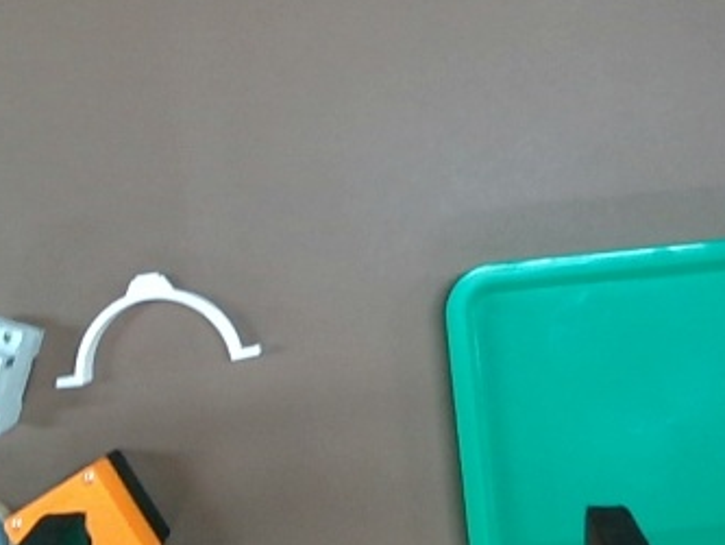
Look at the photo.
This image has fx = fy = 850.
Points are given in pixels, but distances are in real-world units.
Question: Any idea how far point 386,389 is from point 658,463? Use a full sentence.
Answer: Point 658,463 lies at a distance from point 386,389 of about 21.5 cm.

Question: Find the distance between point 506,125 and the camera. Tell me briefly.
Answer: The range from the camera to point 506,125 is 64.5 cm.

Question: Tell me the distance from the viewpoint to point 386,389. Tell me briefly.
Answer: The camera is separated from point 386,389 by 64.9 cm.

